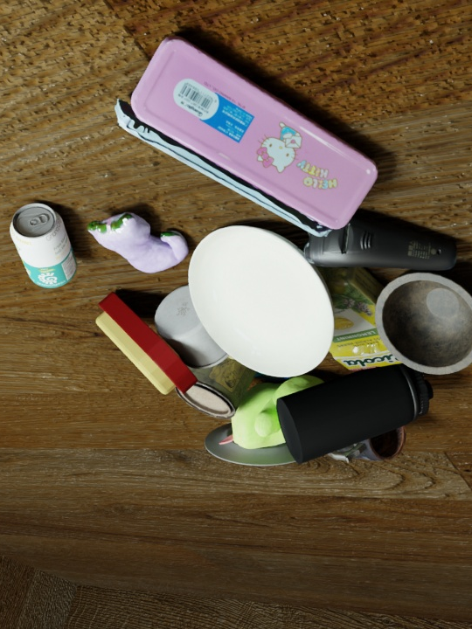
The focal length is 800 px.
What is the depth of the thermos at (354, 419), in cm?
101.7
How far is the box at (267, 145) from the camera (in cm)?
70.0
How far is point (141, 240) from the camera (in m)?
0.848
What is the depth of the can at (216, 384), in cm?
108.8
